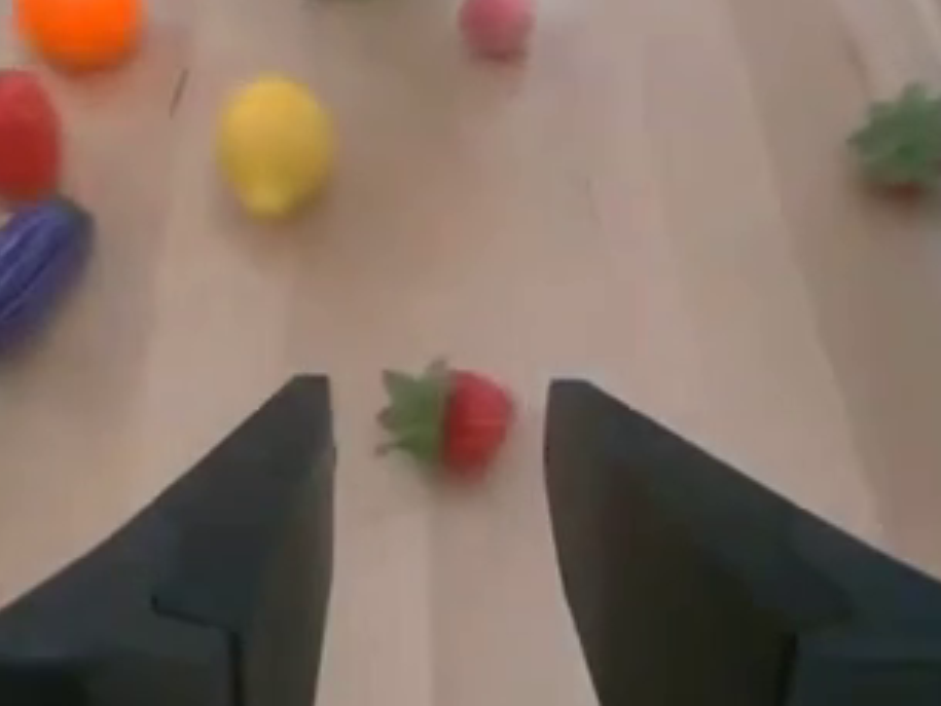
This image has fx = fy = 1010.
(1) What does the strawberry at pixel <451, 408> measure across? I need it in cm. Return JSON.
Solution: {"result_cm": 3.7}
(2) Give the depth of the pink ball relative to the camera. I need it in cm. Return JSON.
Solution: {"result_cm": 41.3}
